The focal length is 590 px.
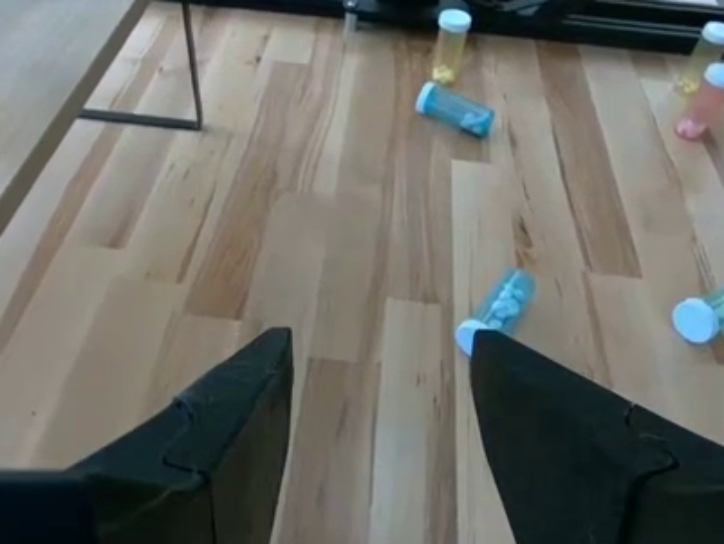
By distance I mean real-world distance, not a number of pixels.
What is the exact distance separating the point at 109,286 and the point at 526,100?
1.273 ft

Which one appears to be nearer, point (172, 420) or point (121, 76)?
point (172, 420)

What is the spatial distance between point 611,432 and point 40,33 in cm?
32.1

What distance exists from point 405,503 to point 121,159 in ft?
1.060

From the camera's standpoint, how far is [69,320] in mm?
350

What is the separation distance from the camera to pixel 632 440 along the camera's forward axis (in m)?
0.068

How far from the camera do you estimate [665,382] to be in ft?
1.180

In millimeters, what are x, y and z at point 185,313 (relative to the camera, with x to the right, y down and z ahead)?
(-110, 26, 361)

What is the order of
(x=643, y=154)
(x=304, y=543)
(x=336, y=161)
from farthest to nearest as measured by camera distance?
(x=643, y=154) → (x=336, y=161) → (x=304, y=543)

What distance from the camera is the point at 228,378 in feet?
0.267

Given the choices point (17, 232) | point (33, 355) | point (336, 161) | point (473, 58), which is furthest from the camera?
point (473, 58)

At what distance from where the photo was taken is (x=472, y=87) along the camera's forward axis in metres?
0.538

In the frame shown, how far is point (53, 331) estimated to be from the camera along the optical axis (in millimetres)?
345

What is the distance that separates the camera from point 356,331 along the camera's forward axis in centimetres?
36.4

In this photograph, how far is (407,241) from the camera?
1.355 ft

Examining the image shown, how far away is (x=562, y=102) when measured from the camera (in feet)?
1.752

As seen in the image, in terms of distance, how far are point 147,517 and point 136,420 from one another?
0.993 feet

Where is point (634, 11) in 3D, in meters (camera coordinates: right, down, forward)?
(0.285, -0.272, 0.611)

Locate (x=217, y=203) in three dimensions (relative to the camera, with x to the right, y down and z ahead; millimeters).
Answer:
(-105, -50, 421)

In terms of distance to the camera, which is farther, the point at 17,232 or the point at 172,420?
the point at 17,232

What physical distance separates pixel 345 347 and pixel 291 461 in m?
0.076

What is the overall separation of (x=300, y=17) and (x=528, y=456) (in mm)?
591

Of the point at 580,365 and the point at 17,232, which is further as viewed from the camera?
the point at 17,232
